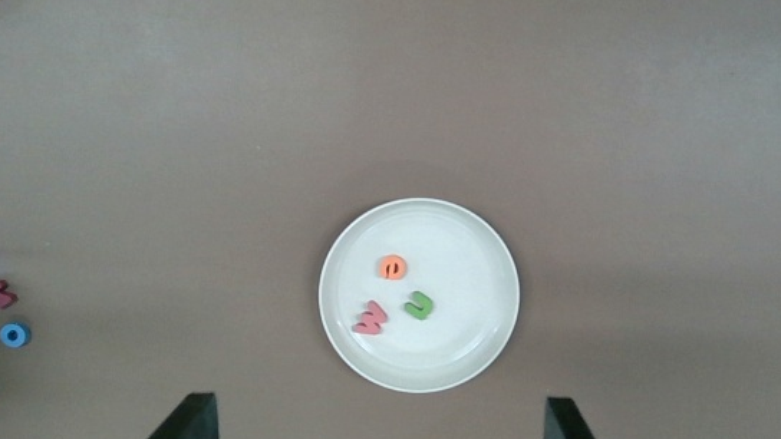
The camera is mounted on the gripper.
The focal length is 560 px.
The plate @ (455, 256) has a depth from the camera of 563 millimeters.
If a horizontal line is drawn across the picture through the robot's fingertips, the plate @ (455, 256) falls above it.
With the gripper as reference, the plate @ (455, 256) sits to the right.
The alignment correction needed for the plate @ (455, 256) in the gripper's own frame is 48 millimeters right and 36 millimeters down.
